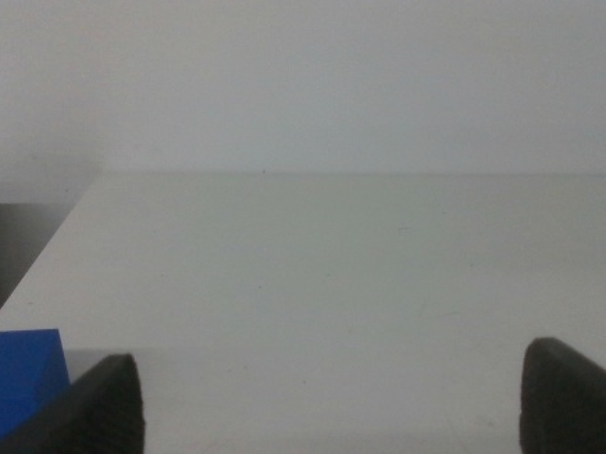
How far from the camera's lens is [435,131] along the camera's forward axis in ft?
2.053

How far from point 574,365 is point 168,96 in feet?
1.839

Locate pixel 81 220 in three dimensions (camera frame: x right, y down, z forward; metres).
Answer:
(-0.197, -0.006, 0.565)

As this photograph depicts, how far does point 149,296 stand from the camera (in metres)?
0.456

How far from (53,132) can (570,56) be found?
50.4 cm

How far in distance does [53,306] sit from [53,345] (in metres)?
0.128

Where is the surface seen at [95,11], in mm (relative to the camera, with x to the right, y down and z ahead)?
(-187, -194, 576)

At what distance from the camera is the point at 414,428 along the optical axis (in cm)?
34.3

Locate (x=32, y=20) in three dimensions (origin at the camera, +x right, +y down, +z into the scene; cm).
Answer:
(-24.4, -18.8, 58.0)

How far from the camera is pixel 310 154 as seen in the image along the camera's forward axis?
2.094ft

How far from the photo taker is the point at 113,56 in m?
0.595

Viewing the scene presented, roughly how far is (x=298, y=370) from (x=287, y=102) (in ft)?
1.016

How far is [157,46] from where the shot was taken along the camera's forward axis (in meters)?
0.590

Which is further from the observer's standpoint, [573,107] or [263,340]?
[573,107]

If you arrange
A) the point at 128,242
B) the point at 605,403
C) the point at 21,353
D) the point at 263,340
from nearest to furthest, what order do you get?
the point at 605,403 → the point at 21,353 → the point at 263,340 → the point at 128,242

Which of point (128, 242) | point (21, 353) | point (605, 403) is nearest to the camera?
point (605, 403)

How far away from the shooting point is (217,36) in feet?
1.917

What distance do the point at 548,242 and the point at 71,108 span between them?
45.8cm

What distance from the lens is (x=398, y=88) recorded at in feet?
1.984

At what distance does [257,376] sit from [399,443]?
95 mm

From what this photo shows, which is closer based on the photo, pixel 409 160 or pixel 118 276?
pixel 118 276

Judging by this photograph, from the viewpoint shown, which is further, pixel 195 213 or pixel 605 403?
pixel 195 213

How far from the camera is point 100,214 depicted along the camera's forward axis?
1.890 ft
